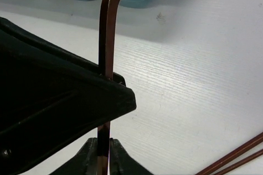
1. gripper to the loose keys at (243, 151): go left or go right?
It's right for the loose keys at (243, 151).
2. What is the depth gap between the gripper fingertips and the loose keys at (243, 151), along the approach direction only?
6.6 centimeters or so.
